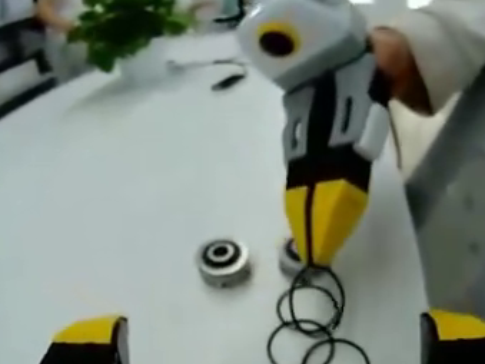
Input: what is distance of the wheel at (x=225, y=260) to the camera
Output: 8.7 inches
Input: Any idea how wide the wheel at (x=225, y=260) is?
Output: 1.6 inches
